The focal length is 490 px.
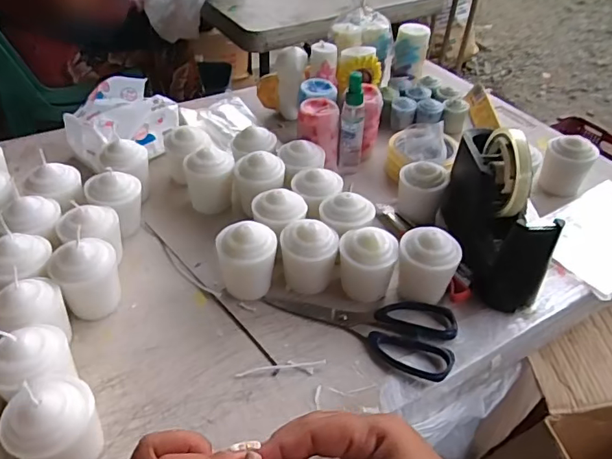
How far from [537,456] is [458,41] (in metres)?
2.223

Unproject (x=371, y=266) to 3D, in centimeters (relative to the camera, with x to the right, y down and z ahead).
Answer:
(6.2, 3.5, 46.1)

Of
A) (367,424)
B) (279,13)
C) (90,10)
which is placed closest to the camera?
(367,424)

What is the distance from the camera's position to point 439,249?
44.9 cm

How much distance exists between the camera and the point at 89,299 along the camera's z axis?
0.443 metres

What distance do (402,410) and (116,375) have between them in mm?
245

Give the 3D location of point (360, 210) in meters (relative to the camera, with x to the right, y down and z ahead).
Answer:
(0.056, -0.020, 0.505)

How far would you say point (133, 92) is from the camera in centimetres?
66.8

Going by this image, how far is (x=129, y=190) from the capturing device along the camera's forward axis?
52.9 centimetres

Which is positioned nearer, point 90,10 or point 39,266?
point 39,266

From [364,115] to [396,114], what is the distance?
13.4 cm

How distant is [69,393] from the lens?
33.7cm

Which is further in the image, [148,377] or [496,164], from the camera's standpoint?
[496,164]

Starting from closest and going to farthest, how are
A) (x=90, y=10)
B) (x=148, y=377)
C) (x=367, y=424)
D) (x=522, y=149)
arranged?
1. (x=367, y=424)
2. (x=148, y=377)
3. (x=522, y=149)
4. (x=90, y=10)

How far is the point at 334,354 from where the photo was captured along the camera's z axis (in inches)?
17.40

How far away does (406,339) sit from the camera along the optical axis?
17.88 inches

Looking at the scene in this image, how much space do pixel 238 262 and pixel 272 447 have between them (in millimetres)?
221

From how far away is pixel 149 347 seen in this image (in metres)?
0.443

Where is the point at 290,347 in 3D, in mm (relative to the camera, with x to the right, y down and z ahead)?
(-15, 108, 448)

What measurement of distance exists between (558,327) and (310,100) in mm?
384

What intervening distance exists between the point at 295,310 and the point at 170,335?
0.394ft

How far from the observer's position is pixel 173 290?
1.629ft

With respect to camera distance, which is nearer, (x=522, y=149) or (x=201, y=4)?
(x=522, y=149)
